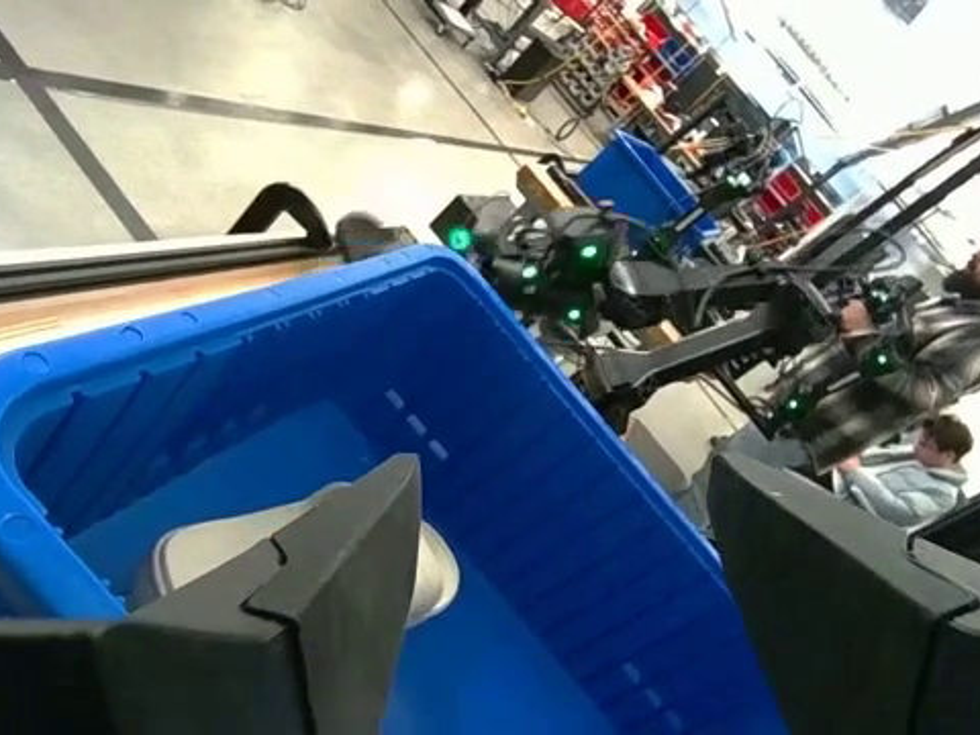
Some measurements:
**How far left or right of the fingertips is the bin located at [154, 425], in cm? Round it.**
left: 21

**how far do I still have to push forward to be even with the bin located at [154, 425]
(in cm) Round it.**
22

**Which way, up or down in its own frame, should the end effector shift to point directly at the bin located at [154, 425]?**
down

